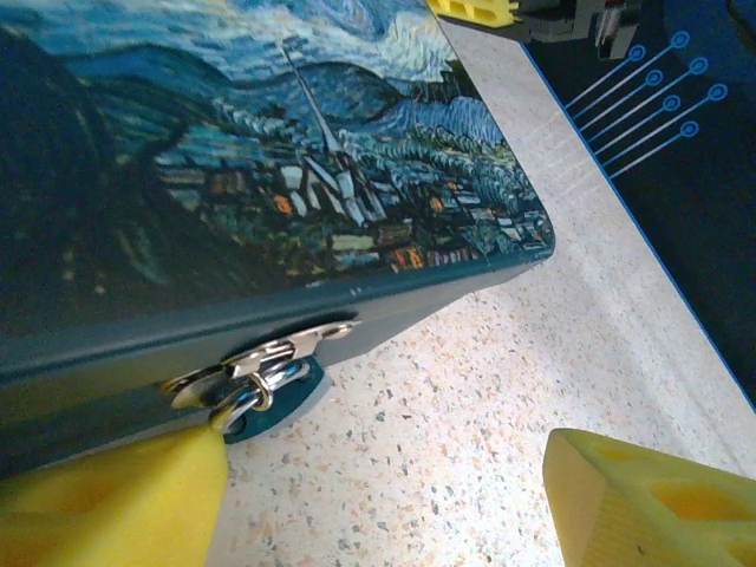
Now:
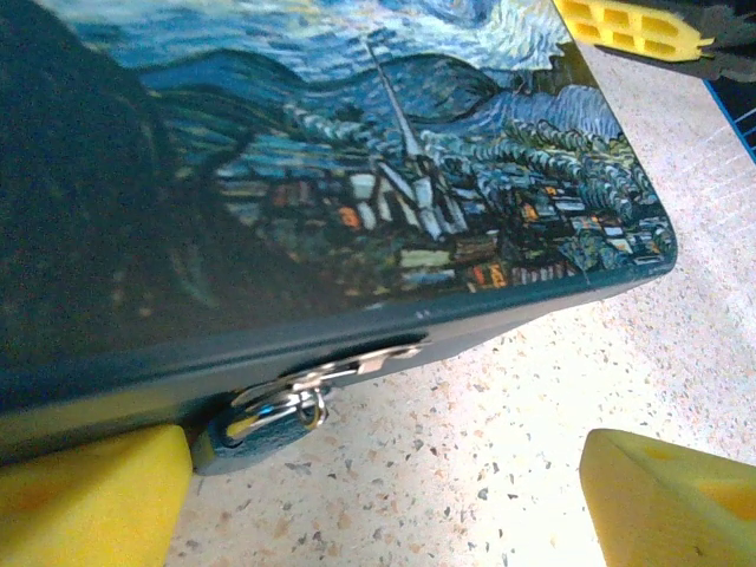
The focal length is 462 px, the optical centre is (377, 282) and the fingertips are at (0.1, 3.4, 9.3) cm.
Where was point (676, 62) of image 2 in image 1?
[499, 27]
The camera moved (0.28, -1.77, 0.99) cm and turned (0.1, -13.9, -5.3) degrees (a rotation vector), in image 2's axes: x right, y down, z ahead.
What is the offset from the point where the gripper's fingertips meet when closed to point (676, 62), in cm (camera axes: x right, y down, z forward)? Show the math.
Same point in image 1: (499, 27)
Lens distortion: small
Without the rotation = (499, 27) rotated by (-0.1, 13.9, 5.3) degrees = (656, 19)
Parallax in y = 19 − 62 = -43 px
Pixels from centre = 19 − 282 = -263 px
Depth = (focal length × move down − pixels from centre × move ahead) / parallax = (462 × (-1.77) − (-263) × 0.99) / (-43) = (-817.74 − (-260.37)) / (-43) = -557.37 / (-43) = 13.0 cm
Right of the camera = (x − centre x) × depth / focal length = (676 − 377) × 13.0 / 462 = 8.4 cm
Down from the camera = (y − centre y) × depth / focal length = (62 − 282) × 13.0 / 462 = -6.2 cm
From the fingertips = (right, down, depth) − fingertips = (8.4, -6.2, 13.0) − (0.1, 3.4, 9.3) = (8.3, -9.6, 3.7) cm
If I closed now, would that point be between the fingertips? no
